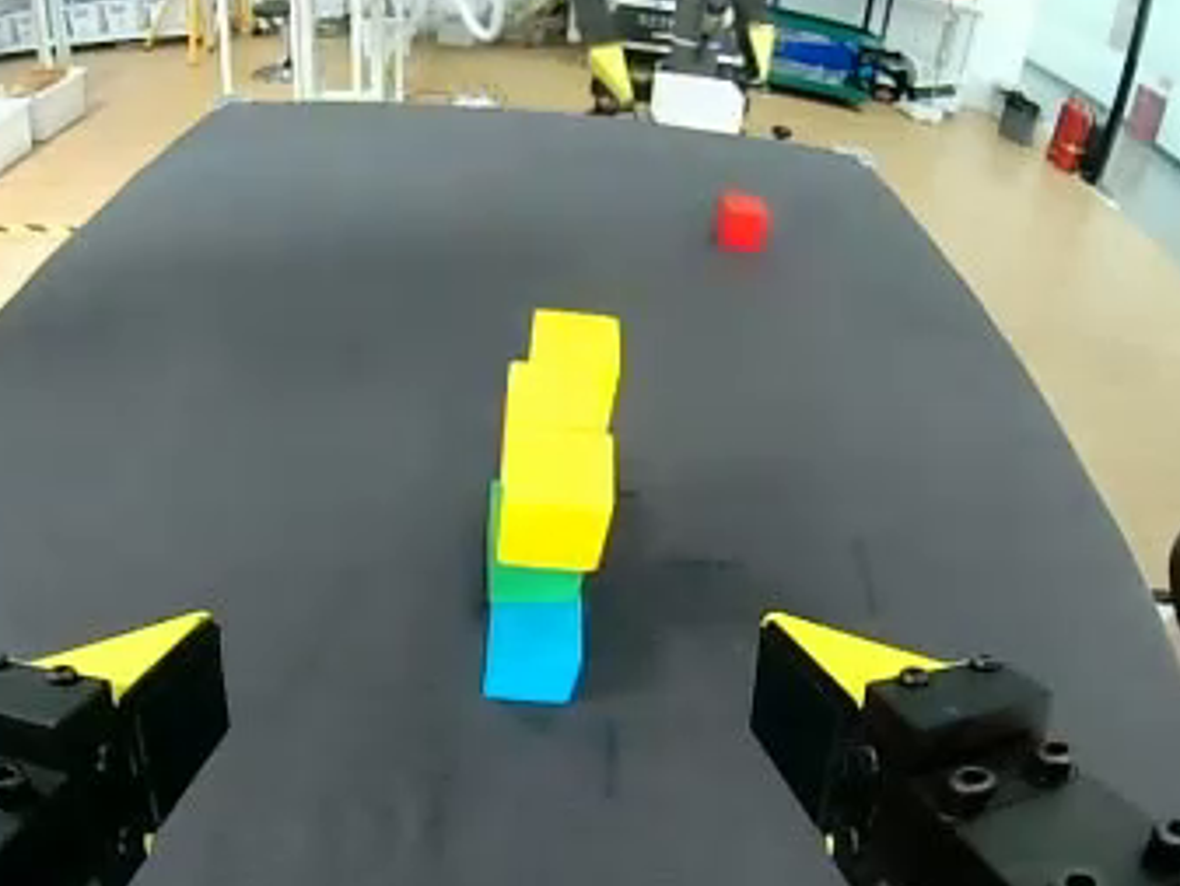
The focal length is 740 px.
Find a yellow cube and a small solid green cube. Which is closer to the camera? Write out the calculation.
Yellow cube: at (558, 471), depth ≈ 20.6 cm
Small solid green cube: at (505, 583), depth ≈ 23.3 cm
Compare the depths: 20.6 < 23.3
Closer: yellow cube
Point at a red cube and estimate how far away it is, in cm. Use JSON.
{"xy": [747, 218], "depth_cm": 49.4}
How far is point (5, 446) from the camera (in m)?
0.308
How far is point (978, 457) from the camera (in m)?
0.349
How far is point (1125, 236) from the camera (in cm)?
269.8
